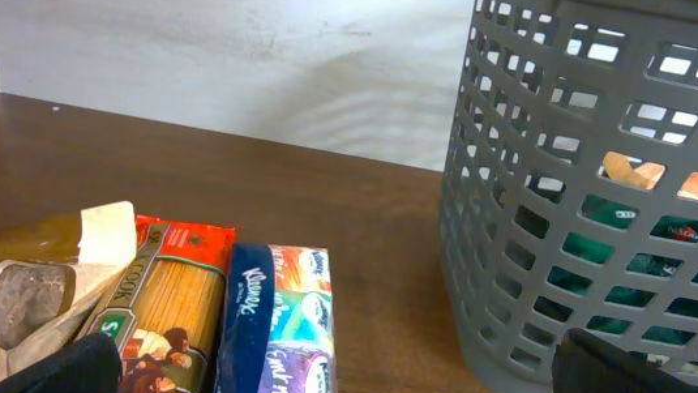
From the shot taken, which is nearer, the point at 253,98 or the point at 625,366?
the point at 625,366

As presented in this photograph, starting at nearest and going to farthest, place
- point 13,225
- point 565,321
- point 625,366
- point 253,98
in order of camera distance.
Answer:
point 625,366
point 565,321
point 13,225
point 253,98

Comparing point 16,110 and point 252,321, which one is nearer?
point 252,321

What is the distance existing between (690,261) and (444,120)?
1.413ft

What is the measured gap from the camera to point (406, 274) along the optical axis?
40.8cm

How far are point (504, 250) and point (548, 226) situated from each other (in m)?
0.04

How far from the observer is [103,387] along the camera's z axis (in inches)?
2.73

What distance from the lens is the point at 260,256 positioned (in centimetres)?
30.0

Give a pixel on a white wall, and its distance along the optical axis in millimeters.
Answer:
[257,48], 578 millimeters

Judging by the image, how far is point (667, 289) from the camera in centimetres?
21.2

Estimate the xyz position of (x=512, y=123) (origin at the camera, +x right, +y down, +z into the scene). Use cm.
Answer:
(9.3, -4.1, 24.1)

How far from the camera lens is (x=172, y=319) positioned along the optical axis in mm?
267

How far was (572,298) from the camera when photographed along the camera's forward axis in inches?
8.98

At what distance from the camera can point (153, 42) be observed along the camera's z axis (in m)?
0.58

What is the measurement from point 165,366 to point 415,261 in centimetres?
25.9

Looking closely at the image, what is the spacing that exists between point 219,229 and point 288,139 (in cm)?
29.9

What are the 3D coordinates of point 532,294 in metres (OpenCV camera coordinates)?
(0.106, 0.057, 0.242)

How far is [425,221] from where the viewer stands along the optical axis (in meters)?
0.51
